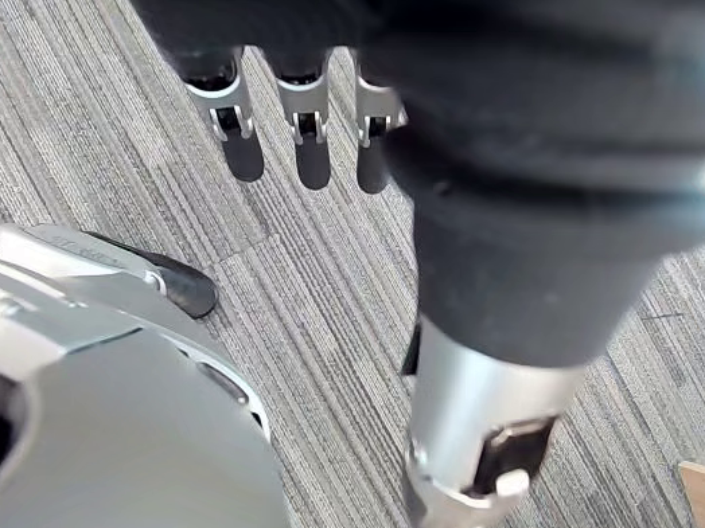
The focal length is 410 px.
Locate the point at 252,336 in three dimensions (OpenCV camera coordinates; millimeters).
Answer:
(-136, 100, 568)

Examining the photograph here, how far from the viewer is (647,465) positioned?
2.351ft

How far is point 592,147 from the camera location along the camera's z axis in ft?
0.135

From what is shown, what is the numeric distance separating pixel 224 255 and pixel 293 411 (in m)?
0.236

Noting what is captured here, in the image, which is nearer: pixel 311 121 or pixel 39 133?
pixel 311 121

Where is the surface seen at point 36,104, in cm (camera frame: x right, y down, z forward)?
(-40.3, -20.5, 53.2)

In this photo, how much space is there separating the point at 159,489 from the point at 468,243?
106 mm

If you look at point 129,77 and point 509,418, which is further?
point 129,77

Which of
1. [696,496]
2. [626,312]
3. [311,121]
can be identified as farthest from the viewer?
[696,496]

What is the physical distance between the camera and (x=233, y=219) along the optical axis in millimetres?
581

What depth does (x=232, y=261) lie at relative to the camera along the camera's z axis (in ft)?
1.883

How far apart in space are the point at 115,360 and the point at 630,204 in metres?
0.154

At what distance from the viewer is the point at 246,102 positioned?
126mm

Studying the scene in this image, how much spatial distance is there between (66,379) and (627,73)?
5.76 inches

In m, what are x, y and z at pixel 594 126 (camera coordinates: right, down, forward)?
(0.024, -0.014, 0.040)

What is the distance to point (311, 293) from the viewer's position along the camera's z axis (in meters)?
0.598

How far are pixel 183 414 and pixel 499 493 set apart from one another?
109 mm

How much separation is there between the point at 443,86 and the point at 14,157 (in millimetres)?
650

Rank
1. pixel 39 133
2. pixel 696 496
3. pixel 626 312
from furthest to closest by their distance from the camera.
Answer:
1. pixel 696 496
2. pixel 39 133
3. pixel 626 312

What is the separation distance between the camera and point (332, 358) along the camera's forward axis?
59.4 cm

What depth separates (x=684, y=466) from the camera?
0.659 metres

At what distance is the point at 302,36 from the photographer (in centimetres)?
6.1

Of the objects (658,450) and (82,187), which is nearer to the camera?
(82,187)
